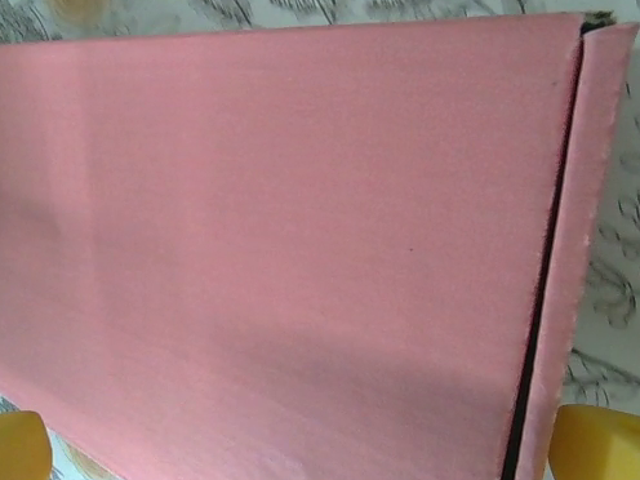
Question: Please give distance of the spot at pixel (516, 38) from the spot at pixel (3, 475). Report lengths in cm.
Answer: About 10.2 cm

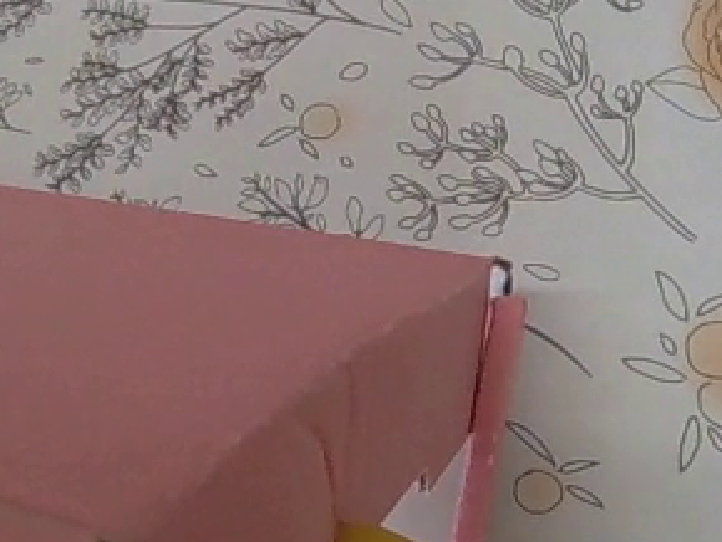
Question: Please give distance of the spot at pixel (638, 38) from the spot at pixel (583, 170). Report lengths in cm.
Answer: About 3.2 cm

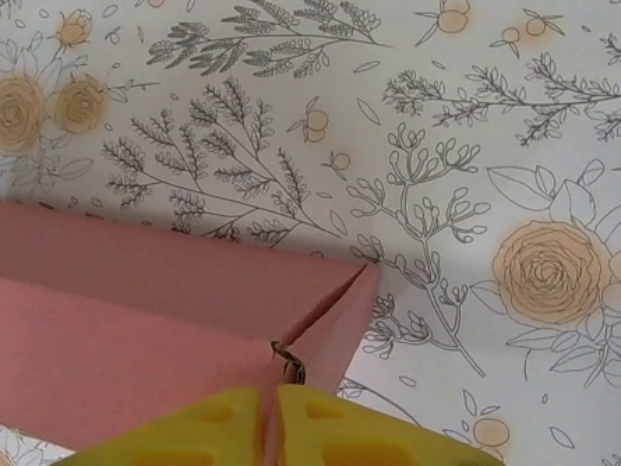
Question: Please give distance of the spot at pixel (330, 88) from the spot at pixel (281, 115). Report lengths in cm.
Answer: About 2.4 cm

